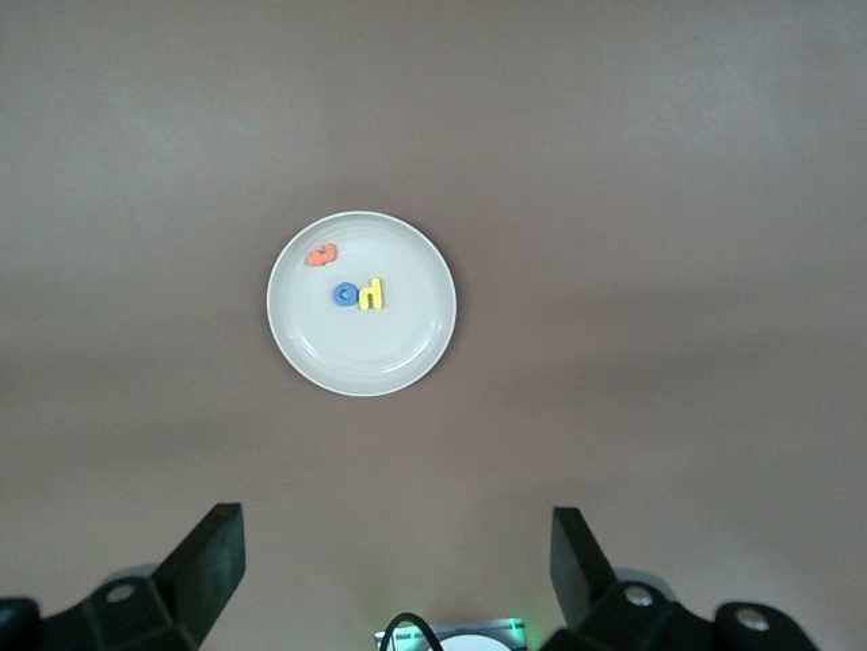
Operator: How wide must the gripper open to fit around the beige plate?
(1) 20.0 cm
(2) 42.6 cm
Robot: (1) 20.0 cm
